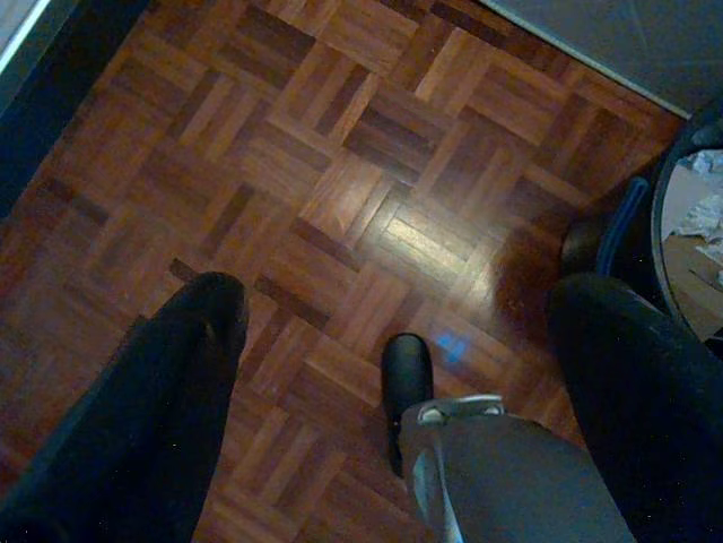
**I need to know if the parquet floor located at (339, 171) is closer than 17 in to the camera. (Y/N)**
N

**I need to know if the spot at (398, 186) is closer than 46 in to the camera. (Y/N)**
Y

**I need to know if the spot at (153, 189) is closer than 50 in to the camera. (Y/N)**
Y

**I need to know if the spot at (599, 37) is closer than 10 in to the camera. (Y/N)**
N

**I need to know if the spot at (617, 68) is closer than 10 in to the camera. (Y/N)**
N

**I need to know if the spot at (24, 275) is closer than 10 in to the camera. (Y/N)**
N

